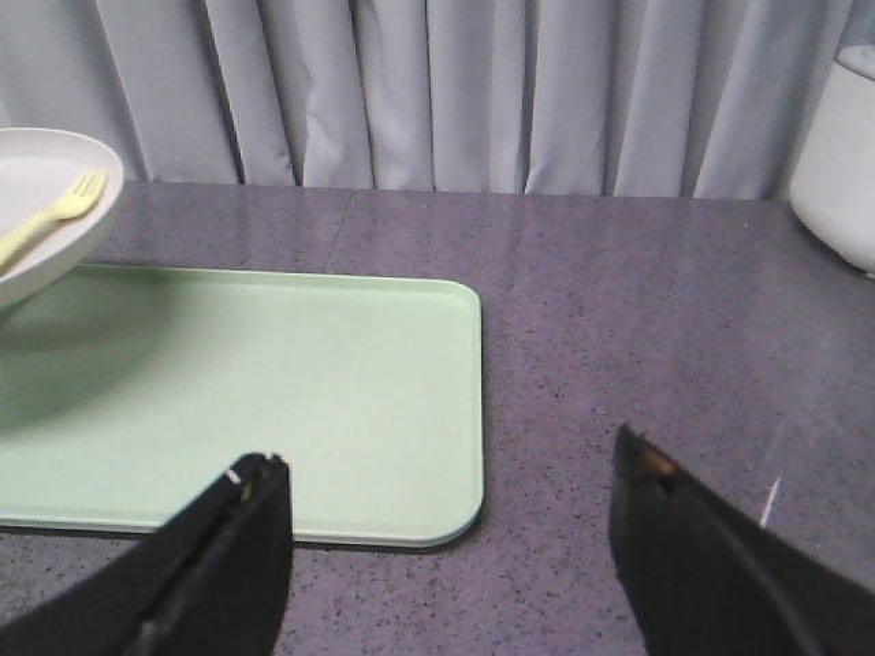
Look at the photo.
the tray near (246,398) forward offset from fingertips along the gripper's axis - 0.29 m.
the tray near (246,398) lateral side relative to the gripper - Left.
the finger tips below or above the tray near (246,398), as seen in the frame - Below.
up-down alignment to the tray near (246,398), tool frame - Down 0.13 m.
